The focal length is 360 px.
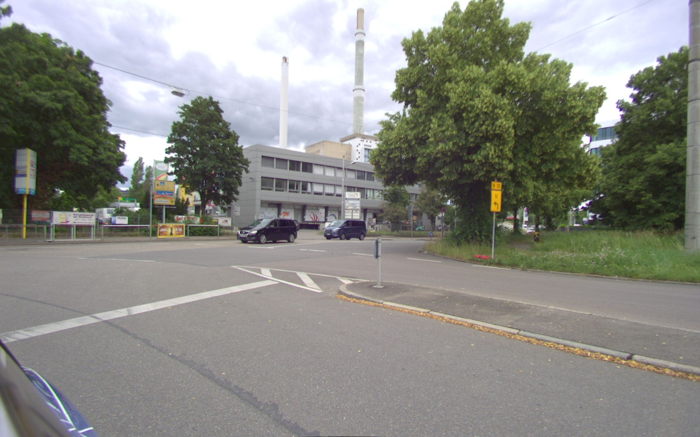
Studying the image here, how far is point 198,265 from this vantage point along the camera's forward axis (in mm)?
11651

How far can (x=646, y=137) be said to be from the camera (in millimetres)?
29406

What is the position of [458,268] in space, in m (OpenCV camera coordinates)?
(4.11, 1.81, 13.11)

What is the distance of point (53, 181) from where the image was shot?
78.8 ft

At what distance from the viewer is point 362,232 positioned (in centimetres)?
3656

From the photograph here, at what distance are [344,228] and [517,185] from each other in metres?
19.0

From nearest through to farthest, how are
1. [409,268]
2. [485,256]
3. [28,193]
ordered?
[409,268], [485,256], [28,193]

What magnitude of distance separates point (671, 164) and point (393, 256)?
24435 millimetres

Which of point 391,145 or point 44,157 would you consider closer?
point 391,145

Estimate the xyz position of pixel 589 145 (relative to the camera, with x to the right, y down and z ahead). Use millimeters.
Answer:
(10977, -3141, 16284)

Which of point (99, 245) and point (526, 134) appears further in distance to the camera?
point (99, 245)

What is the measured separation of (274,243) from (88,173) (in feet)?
54.7

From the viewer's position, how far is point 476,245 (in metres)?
18.3

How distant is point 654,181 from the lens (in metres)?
27.9

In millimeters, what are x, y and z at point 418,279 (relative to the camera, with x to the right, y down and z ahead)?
(2007, 1642, 9831)

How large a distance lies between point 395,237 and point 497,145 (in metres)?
34.5

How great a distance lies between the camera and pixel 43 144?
21.5m

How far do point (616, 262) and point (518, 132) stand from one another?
688 cm

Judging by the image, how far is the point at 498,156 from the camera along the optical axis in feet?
52.1

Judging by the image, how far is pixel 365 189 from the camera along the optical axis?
6960cm

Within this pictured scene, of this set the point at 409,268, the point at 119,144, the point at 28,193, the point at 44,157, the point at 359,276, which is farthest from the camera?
the point at 119,144

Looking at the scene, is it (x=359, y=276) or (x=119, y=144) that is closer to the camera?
(x=359, y=276)

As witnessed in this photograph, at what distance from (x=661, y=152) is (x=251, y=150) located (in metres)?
47.8
